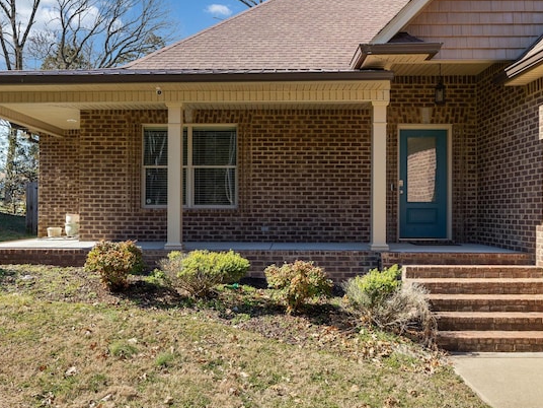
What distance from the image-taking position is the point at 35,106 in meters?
8.00

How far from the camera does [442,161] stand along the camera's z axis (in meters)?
8.84

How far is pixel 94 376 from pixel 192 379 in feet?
2.84

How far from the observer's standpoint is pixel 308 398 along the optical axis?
12.8ft

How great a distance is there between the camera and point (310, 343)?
501 cm

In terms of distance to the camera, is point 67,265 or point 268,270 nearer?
point 268,270

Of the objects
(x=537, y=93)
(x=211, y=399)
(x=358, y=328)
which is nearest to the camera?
(x=211, y=399)

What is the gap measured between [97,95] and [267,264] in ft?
12.6

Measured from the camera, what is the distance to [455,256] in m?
6.90

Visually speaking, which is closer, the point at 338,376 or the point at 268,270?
the point at 338,376

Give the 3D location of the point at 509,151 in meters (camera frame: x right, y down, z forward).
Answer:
(3.76, -0.83, 7.49)

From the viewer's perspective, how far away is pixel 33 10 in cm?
2218

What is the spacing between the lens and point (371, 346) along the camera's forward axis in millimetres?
5017

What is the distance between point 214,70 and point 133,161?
2942 millimetres

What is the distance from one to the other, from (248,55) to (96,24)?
18346mm

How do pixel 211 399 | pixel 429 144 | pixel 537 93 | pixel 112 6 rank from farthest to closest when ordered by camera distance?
pixel 112 6 > pixel 429 144 > pixel 537 93 > pixel 211 399

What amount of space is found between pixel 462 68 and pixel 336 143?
8.26 feet

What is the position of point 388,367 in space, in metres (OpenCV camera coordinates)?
(1.13, 1.58, 4.56)

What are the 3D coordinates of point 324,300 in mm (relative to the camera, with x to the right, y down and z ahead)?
(724, 1319, 6411)

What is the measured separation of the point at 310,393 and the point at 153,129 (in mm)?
6663

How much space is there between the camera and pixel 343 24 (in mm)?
9514

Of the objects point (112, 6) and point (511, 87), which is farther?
point (112, 6)

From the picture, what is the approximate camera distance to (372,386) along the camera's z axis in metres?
4.14
